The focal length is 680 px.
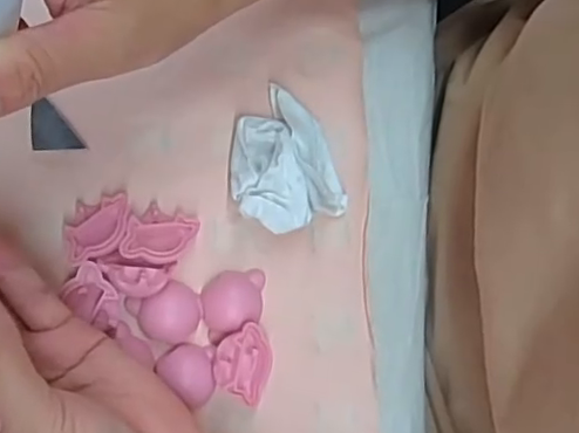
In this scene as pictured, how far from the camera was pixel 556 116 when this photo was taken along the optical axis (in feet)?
0.846

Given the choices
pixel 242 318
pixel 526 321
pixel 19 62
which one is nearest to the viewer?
pixel 19 62

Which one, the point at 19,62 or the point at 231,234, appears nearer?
the point at 19,62

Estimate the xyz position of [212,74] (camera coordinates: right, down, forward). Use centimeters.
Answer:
(-3.8, -7.1, 33.2)

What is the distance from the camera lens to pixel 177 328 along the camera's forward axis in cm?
31.1

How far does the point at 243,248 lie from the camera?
1.082ft

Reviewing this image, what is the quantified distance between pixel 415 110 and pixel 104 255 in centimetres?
17.3

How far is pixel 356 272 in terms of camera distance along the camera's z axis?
1.103 feet

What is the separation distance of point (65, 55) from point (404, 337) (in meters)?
0.218

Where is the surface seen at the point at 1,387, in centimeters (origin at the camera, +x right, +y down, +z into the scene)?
(-9.9, 5.9, 22.5)

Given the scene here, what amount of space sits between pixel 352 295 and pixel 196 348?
79 millimetres

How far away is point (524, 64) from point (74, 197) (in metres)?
0.201

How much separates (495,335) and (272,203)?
10.6 centimetres

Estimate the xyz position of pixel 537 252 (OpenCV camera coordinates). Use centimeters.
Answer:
(9.0, 1.3, 26.9)

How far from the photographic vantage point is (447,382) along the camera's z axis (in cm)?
35.4

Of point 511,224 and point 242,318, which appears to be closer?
point 511,224

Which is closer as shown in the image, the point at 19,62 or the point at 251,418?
the point at 19,62

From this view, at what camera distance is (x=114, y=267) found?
0.295 metres

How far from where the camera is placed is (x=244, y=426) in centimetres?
32.2

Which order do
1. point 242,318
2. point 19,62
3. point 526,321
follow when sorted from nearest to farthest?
point 19,62 < point 526,321 < point 242,318

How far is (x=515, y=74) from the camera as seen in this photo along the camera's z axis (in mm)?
276

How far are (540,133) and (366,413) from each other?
15.1cm

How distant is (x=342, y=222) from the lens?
33.8 cm
